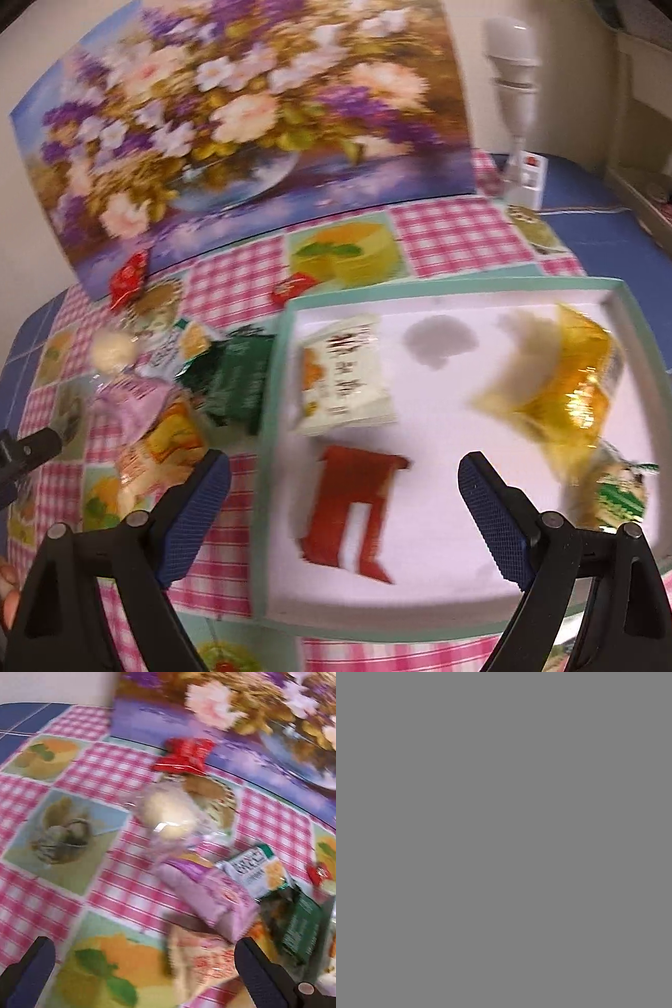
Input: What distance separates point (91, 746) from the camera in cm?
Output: 35.8 centimetres
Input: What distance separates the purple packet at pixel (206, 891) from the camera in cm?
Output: 19.2 centimetres
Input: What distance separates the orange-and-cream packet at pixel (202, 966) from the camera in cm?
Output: 16.3 centimetres
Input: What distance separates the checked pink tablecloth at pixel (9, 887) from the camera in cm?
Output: 20.7 centimetres
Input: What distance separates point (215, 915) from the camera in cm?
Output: 18.5 centimetres
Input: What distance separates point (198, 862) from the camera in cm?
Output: 21.5 centimetres
